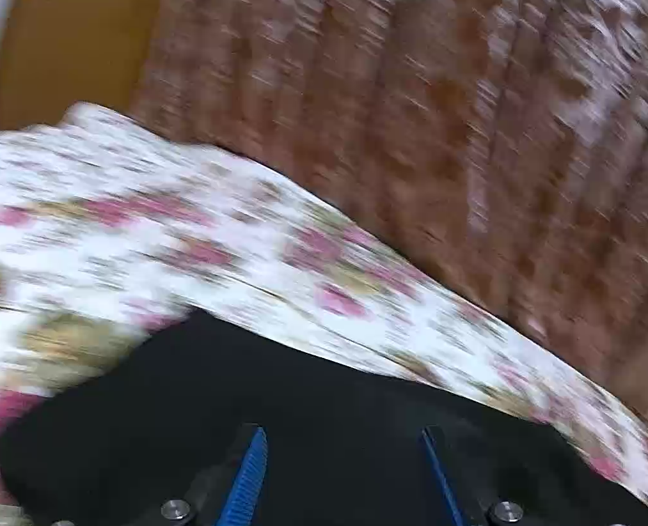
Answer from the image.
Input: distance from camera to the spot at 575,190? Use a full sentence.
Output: From the lens, the spot at 575,190 is about 473 millimetres away.
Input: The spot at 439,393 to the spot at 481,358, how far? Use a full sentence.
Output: From the spot at 439,393 to the spot at 481,358 it is 140 millimetres.
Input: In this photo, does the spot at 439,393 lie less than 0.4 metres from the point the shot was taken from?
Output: Yep
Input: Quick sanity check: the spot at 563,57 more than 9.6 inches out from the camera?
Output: Yep
